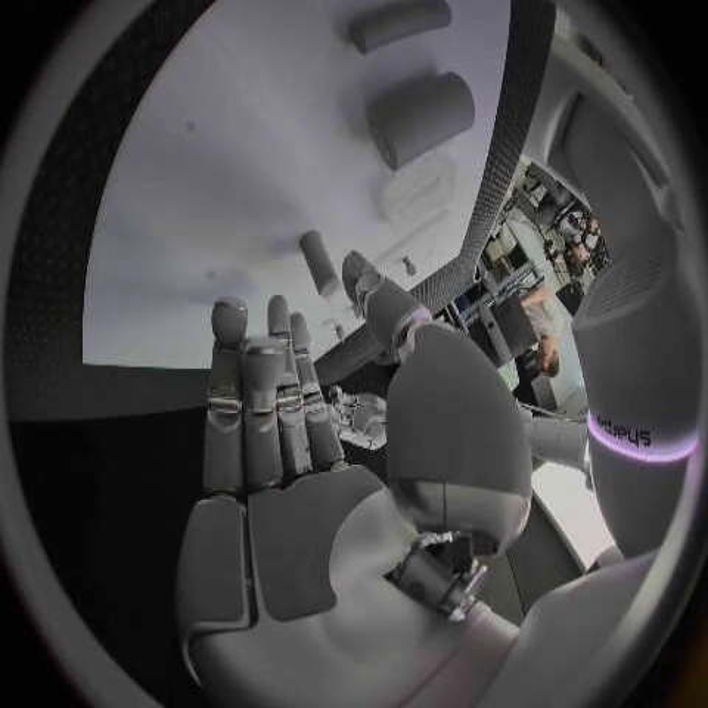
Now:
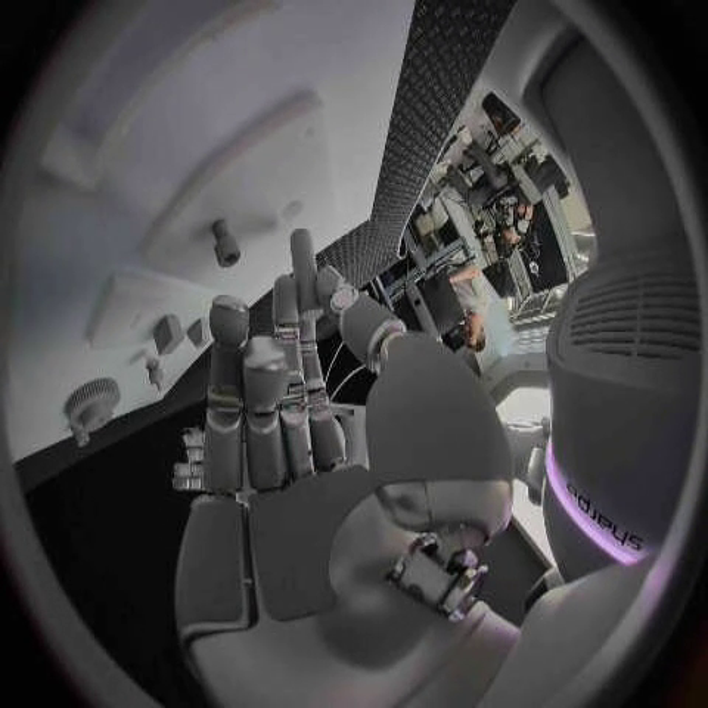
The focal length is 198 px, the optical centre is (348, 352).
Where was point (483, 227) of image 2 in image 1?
[552, 248]
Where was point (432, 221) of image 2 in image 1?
[501, 247]
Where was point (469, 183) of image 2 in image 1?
[535, 203]
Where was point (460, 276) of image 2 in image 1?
[532, 299]
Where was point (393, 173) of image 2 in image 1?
[472, 228]
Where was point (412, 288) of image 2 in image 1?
[485, 312]
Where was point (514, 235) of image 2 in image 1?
[583, 252]
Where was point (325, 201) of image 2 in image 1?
[440, 248]
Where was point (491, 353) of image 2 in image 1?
[567, 380]
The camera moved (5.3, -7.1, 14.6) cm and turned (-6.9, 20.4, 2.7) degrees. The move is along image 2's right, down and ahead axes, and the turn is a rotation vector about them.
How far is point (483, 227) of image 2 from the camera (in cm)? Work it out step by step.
In image 1: (552, 248)
Lens distortion: too large to triangulate
Estimated depth: about 198.4 cm
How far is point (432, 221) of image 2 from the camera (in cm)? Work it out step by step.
In image 1: (501, 247)
Lens distortion: too large to triangulate
Estimated depth: about 121.6 cm
